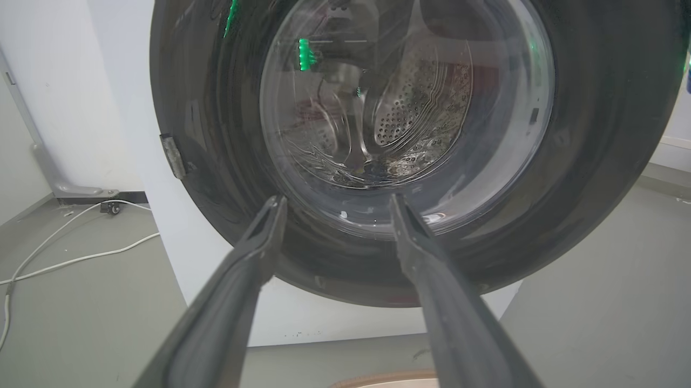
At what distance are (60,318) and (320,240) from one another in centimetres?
70.0

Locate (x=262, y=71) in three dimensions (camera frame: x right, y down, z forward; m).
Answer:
(-0.086, -0.123, 0.278)

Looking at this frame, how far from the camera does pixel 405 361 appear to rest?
0.530m

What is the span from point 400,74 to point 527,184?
0.218 meters

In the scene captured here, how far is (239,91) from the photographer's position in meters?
0.274

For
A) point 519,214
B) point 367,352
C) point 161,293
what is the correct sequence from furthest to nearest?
point 161,293
point 367,352
point 519,214

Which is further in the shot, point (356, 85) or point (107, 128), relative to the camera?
point (107, 128)

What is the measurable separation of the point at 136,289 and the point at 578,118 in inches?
36.95

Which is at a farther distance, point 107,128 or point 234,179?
point 107,128

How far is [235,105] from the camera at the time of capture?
0.910ft

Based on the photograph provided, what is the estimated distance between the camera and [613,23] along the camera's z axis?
9.28 inches

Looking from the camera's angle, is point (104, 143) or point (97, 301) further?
point (104, 143)

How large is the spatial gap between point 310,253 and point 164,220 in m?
0.201

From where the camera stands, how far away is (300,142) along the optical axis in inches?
14.10

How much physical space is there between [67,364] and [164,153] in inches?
22.98

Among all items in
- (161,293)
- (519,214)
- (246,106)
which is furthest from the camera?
(161,293)

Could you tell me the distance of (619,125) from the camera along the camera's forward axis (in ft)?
0.896

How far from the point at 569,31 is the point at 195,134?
391 mm

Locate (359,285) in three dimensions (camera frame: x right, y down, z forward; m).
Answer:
(0.023, 0.142, 0.381)

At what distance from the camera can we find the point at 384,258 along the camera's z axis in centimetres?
37.7

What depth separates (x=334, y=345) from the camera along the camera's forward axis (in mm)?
547

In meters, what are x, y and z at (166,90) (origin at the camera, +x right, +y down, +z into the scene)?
(-0.168, -0.092, 0.246)

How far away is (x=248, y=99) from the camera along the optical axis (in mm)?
284
